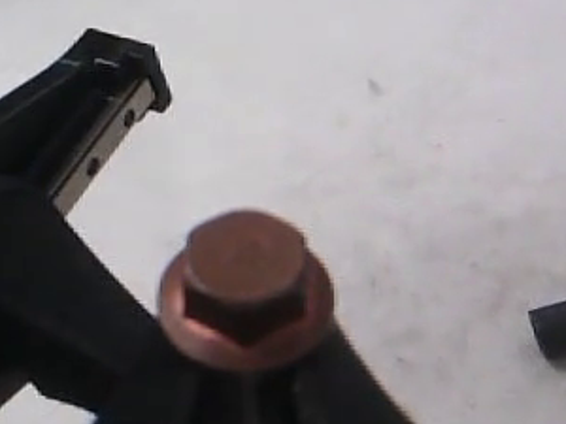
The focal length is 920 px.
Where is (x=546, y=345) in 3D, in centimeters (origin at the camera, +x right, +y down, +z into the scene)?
(9.2, 4.6, 33.8)

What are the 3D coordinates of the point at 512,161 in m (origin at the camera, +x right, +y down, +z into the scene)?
(0.098, -0.022, 0.403)

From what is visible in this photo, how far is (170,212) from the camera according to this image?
441 mm

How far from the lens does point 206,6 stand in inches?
21.14

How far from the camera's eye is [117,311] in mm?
161

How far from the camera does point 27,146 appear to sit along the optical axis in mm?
191

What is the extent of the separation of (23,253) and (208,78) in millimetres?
342

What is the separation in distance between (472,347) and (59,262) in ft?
0.735

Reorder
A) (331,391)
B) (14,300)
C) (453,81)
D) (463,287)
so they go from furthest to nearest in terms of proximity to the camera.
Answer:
1. (453,81)
2. (463,287)
3. (14,300)
4. (331,391)

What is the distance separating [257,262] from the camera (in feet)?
0.336

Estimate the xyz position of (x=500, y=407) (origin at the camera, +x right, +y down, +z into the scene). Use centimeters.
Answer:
(7.6, 6.8, 33.7)

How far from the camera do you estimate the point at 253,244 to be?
0.105m

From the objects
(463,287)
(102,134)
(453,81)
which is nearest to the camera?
(102,134)

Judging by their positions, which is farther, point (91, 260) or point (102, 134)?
point (102, 134)

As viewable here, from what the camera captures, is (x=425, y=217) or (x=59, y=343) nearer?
(x=59, y=343)

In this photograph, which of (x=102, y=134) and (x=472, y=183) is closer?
(x=102, y=134)

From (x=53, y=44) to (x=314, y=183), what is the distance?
0.727 ft

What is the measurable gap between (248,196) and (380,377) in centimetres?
11.5

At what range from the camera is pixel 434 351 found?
358mm

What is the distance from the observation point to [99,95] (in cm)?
20.4

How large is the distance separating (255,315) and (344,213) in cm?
31.6

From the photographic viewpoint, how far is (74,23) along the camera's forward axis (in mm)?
565

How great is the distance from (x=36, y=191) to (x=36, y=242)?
0.011 metres
